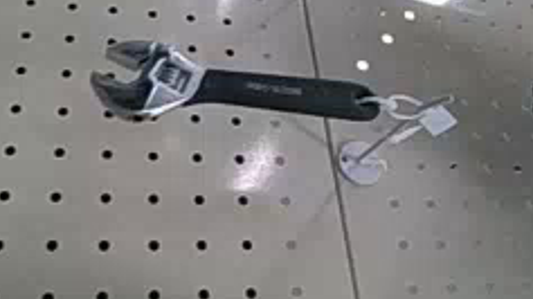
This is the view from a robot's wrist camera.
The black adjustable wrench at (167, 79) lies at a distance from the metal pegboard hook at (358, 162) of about 0.17m.
